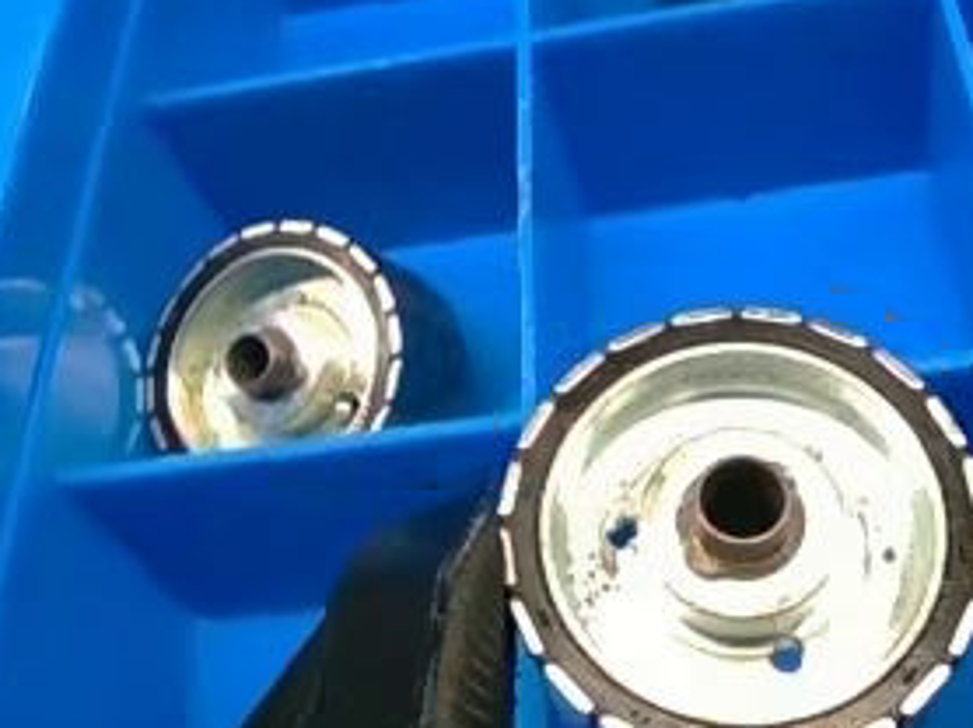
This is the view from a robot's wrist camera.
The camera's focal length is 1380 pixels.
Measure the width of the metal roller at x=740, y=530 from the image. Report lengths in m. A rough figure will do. 0.04 m
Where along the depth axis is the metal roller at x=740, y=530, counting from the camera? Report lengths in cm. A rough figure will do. 11 cm
